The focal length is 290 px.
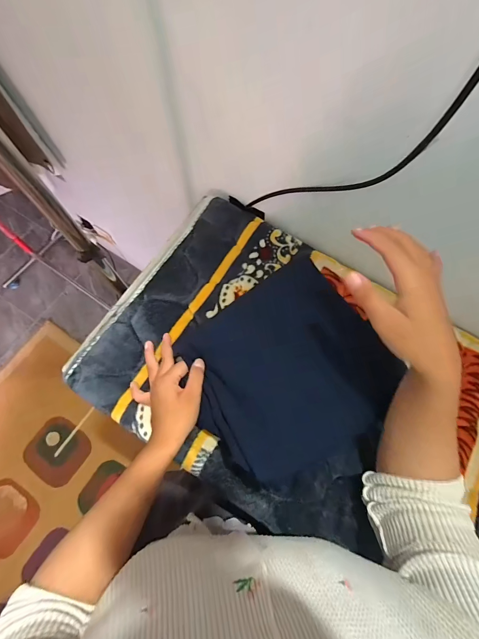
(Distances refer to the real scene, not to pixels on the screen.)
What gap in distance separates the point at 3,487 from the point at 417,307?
5.185 feet

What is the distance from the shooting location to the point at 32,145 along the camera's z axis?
0.747m

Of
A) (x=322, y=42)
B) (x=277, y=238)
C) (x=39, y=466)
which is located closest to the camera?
(x=322, y=42)

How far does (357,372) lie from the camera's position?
0.381m

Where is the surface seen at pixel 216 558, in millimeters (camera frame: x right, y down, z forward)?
(-20, 202, 243)

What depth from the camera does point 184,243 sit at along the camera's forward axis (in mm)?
497

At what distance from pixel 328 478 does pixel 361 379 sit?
5.54 inches

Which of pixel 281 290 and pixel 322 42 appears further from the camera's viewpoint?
pixel 281 290

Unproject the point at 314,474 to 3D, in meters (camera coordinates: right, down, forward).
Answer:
(0.101, 0.207, 0.384)

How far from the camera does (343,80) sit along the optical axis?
0.987ft

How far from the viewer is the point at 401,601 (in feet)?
0.747

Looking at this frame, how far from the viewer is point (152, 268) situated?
19.15 inches

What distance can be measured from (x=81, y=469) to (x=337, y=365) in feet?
4.214

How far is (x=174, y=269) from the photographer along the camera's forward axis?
484 millimetres

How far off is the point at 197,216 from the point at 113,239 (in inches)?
34.34

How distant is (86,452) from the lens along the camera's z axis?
123.6 cm

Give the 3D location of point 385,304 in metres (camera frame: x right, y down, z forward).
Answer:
(0.127, -0.013, 0.250)

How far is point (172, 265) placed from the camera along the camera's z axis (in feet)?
1.596

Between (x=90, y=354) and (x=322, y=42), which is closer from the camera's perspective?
(x=322, y=42)

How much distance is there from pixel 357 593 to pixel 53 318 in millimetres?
1523

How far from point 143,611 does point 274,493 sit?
215mm

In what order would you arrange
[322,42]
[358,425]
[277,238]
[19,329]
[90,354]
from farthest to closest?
1. [19,329]
2. [277,238]
3. [90,354]
4. [358,425]
5. [322,42]

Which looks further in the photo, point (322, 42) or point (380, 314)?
point (322, 42)
